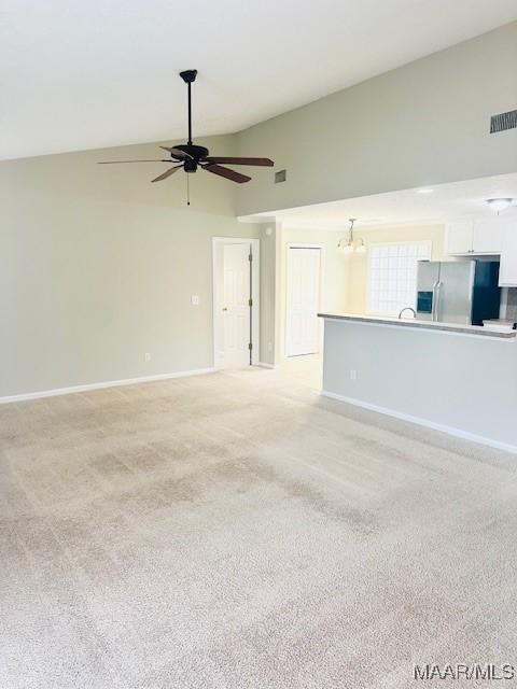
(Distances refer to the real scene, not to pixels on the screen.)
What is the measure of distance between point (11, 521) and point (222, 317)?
5406 millimetres

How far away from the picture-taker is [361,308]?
9.18 metres

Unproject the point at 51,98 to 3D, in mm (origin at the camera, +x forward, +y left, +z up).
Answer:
(3506, 1553, 1844)

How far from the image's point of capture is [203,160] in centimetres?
388

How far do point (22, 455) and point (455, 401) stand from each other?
13.4 ft

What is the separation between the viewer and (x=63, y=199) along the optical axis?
5.82 metres

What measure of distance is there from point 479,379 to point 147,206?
4.75m

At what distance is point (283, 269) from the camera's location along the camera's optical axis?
8.32 metres

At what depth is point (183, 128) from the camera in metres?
5.68

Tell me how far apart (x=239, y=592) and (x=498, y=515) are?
1861mm

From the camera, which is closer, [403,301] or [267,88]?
[267,88]

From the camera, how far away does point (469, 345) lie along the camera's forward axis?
14.8ft

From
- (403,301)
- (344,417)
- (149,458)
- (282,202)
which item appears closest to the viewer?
(149,458)

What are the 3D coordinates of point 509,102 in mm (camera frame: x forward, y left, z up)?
(3773, -2028, 1950)

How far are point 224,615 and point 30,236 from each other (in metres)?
5.02

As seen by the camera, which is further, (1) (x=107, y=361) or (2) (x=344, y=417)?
(1) (x=107, y=361)

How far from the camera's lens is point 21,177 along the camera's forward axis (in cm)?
552

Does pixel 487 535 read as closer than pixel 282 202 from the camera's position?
Yes

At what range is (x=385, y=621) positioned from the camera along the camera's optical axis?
2.16 meters

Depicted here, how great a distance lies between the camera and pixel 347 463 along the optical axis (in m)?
3.95

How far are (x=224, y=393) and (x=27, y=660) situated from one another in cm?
433

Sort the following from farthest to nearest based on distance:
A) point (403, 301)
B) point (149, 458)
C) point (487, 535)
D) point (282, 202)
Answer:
1. point (403, 301)
2. point (282, 202)
3. point (149, 458)
4. point (487, 535)

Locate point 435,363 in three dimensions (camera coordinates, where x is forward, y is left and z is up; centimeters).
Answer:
(480, -182, -19)
